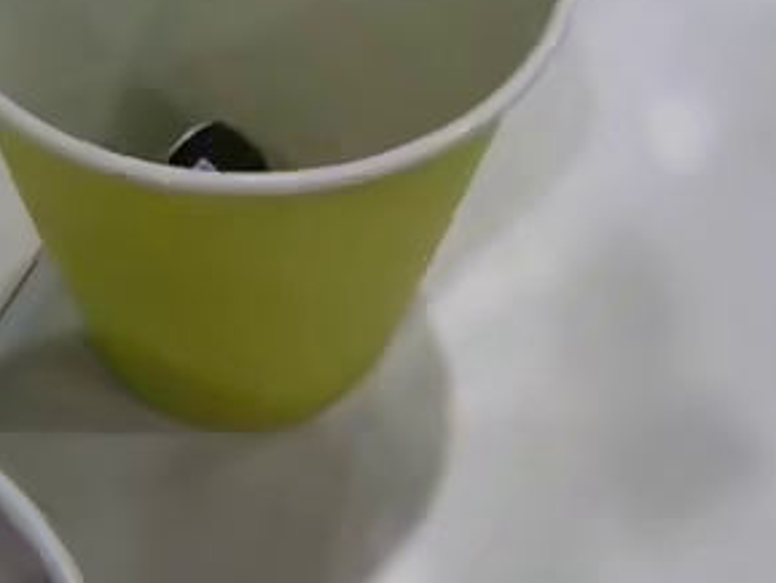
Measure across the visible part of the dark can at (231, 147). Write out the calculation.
True span ~ 4.4 cm
Edges: (174, 142), (263, 150)
Span in the image = sqrt((263 - 174)**2 + (150 - 142)**2) = 89 px
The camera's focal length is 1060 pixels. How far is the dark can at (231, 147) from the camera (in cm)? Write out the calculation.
Depth = focal length * true span / span in the image = 1060 * 4.4 / 89 = 52.4 cm
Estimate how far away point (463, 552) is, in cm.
46.9
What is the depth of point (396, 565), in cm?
46.6
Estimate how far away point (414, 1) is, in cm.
43.2
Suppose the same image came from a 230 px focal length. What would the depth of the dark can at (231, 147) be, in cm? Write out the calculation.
Depth = focal length * true span / span in the image = 230 * 4.4 / 89 = 11.4 cm
